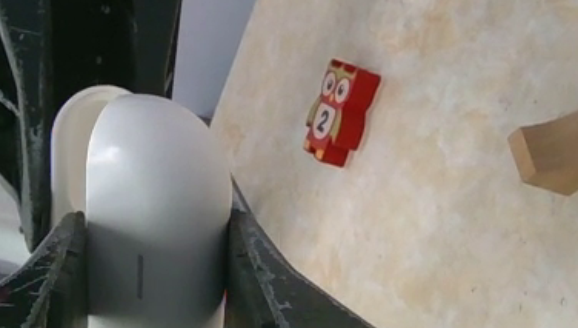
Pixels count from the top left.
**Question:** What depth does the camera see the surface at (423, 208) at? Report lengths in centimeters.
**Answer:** 39.2 centimeters

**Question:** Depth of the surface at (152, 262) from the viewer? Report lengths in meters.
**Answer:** 0.125 meters

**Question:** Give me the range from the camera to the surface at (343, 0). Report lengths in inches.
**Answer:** 21.6 inches

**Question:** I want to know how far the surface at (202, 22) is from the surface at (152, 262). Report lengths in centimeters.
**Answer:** 69.6 centimeters

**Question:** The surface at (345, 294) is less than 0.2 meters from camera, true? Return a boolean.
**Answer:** False

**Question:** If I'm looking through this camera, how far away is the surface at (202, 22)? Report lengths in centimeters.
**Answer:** 79.1 centimeters

